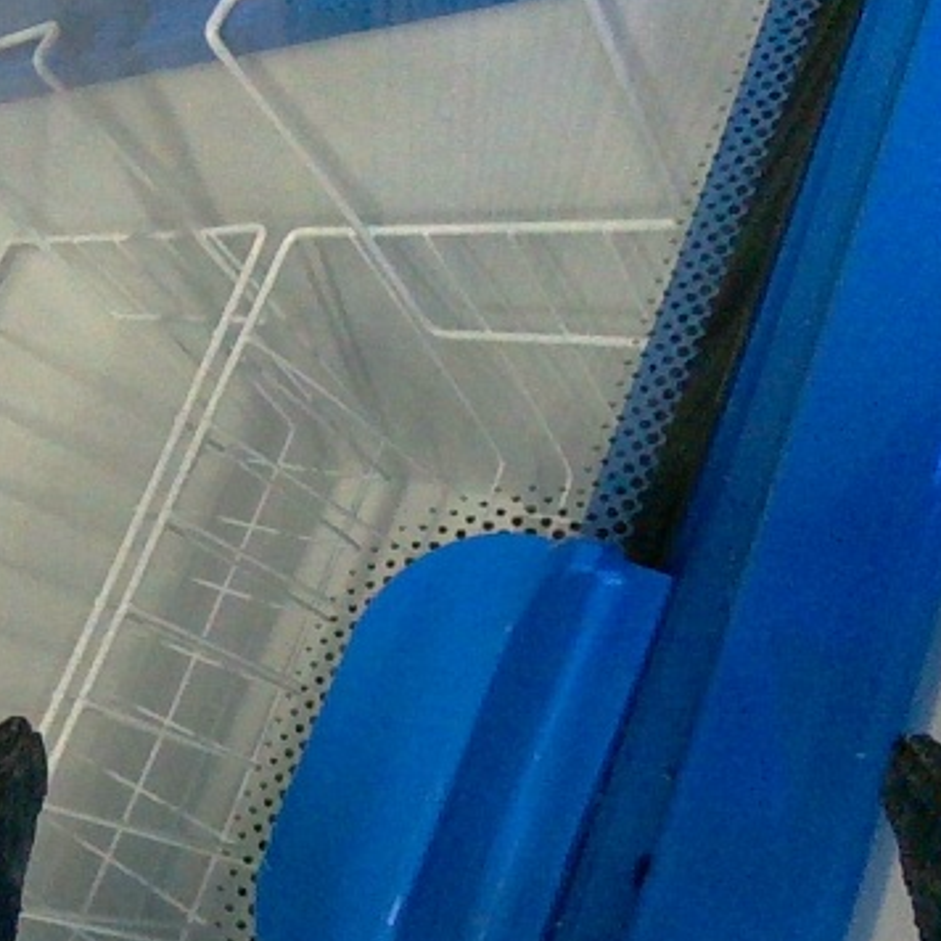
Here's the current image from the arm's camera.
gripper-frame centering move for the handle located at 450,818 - right by 1 mm, down by 25 mm
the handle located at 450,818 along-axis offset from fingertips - 18 mm
